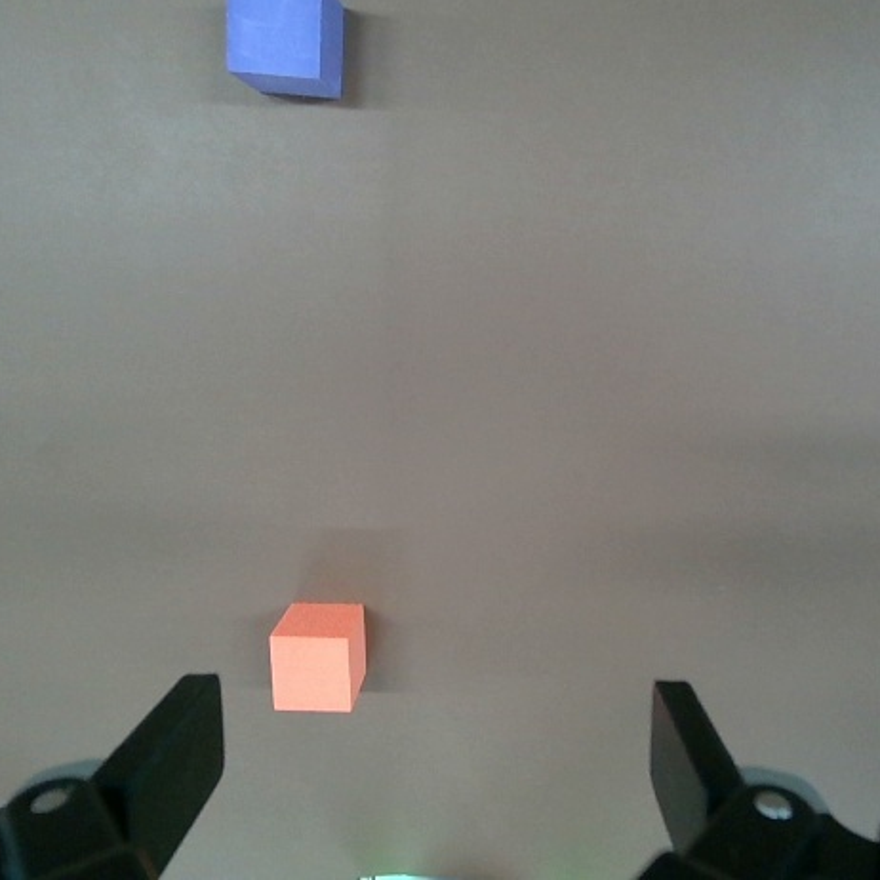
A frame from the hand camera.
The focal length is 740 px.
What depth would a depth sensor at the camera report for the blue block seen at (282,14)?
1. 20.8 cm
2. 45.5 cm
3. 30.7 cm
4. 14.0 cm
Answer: 2
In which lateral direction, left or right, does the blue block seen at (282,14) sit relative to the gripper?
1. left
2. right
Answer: 1
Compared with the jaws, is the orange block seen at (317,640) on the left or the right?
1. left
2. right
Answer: 1
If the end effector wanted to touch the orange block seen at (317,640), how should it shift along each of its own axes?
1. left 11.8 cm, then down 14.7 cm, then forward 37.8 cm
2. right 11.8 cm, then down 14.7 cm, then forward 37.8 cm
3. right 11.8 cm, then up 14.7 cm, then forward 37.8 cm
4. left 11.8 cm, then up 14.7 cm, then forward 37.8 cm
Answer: 1
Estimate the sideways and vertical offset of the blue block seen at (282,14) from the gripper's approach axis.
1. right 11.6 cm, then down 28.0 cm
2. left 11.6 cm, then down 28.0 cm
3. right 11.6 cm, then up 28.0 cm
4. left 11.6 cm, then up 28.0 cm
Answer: 4
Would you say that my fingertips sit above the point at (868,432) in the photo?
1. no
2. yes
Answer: 1
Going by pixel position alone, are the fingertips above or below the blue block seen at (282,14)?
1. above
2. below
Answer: 2
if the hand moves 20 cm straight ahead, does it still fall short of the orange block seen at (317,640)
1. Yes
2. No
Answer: 1
